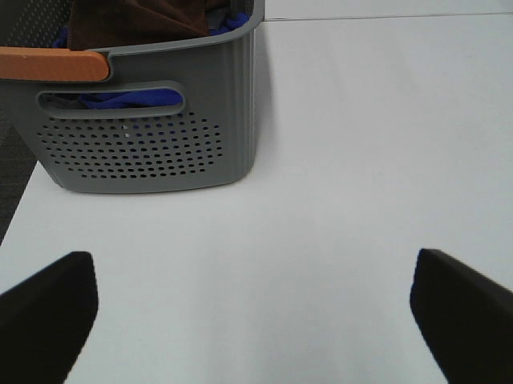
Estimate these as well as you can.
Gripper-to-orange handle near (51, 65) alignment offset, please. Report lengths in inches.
Left: 5.7 inches and up: 1.7 inches.
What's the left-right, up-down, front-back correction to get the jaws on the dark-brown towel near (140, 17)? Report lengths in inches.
Left: 4.5 inches, up: 3.1 inches and forward: 13.8 inches.
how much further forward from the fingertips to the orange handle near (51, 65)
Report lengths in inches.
7.9 inches.
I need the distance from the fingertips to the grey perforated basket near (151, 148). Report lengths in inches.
11.2 inches.
